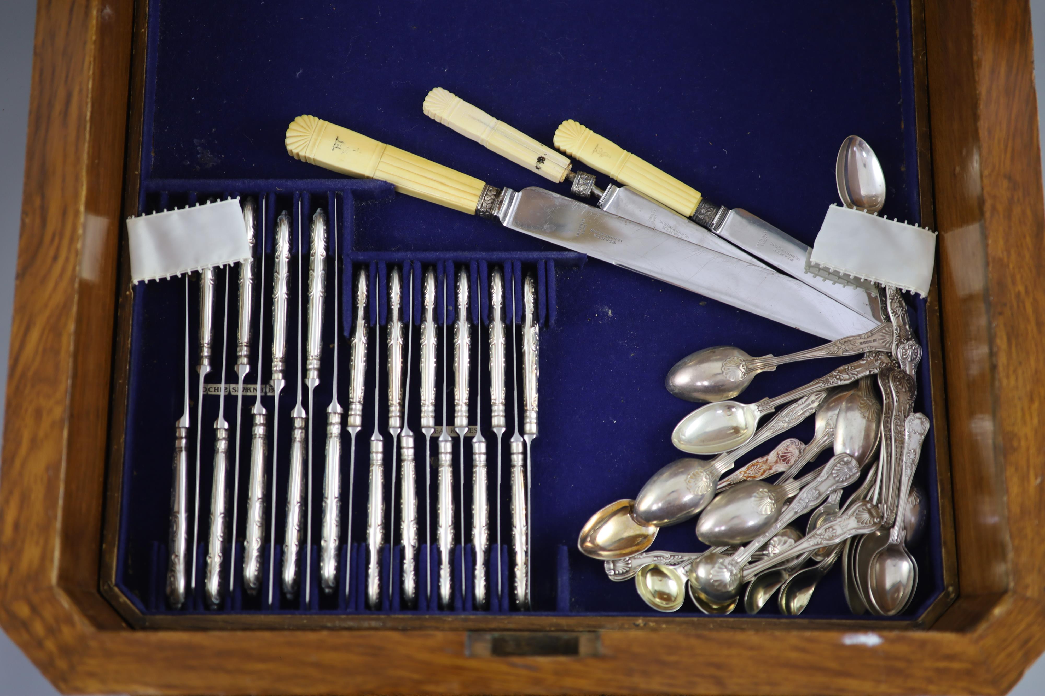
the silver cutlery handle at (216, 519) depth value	28 in
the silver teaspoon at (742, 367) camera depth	29 in
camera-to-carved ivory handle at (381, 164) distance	30 in
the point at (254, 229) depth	29 in
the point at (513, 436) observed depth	29 in
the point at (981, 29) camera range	28 in
